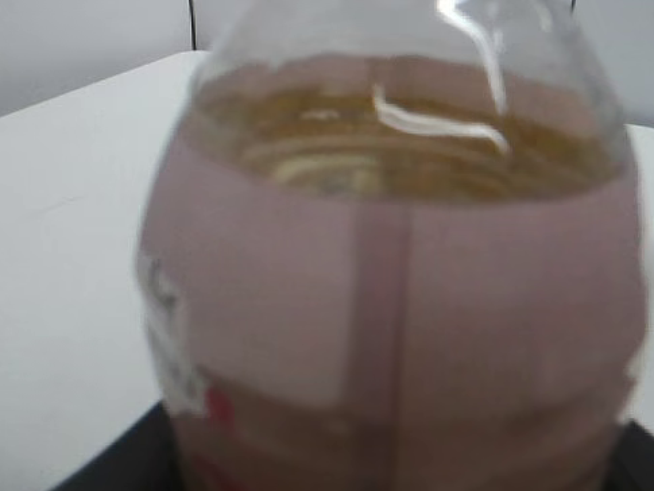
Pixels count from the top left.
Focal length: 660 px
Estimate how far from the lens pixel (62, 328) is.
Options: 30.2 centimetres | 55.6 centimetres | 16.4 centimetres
30.2 centimetres
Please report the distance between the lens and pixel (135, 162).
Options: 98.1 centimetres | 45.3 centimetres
45.3 centimetres
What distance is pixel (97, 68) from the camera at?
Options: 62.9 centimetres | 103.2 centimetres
62.9 centimetres
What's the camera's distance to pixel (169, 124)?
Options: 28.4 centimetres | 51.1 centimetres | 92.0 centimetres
51.1 centimetres
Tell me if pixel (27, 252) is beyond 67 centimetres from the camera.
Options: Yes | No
No
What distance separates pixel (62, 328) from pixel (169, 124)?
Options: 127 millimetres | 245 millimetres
245 millimetres
